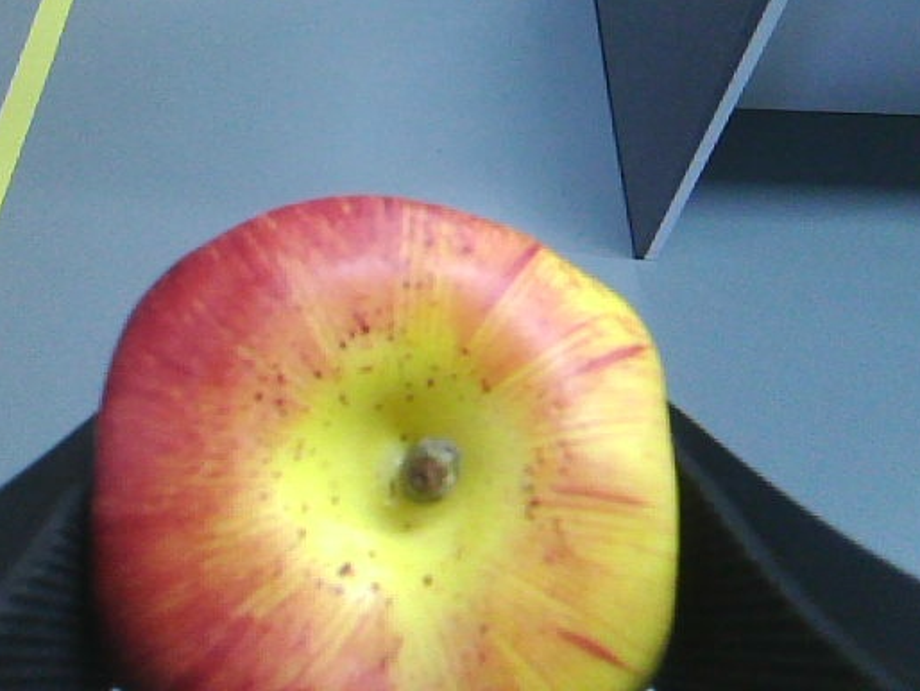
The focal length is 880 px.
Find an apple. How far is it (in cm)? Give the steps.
Location: (385, 450)
Edges: (97, 443), (670, 443)
Span in the image = 670 - 97 = 573 px
Real span ≈ 6.3 cm
Depth = focal length · real span / span in the image = 880 · 6.3 / 573 = 9.7 cm
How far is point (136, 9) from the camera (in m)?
1.57
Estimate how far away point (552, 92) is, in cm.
147.4
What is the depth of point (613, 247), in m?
1.30
